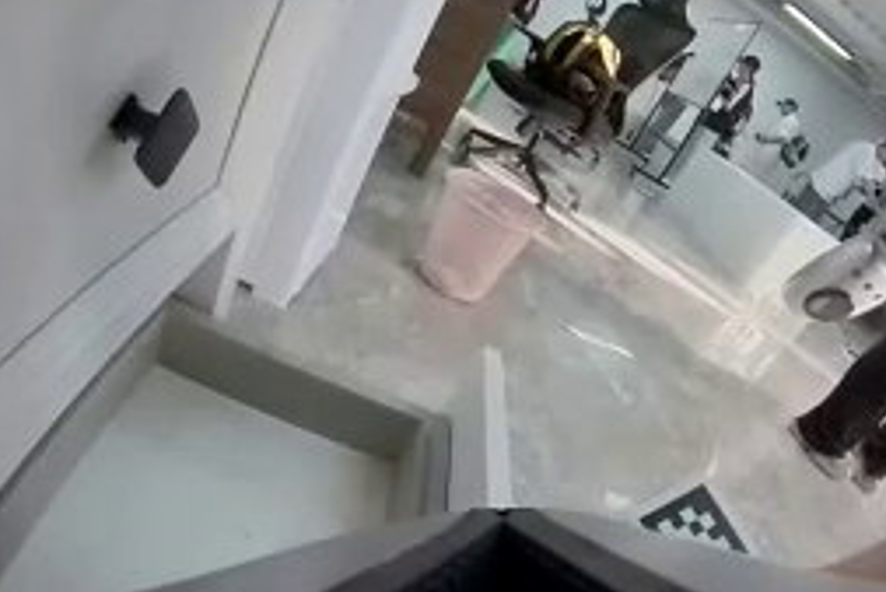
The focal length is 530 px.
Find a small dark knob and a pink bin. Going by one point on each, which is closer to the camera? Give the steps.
Small dark knob: pixel (166, 138), depth ≈ 16.1 cm
Pink bin: pixel (485, 218), depth ≈ 122.5 cm
Depths: 16.1 < 122.5
Answer: small dark knob
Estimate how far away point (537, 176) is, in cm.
239.8
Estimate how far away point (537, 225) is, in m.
1.323
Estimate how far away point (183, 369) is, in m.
0.357
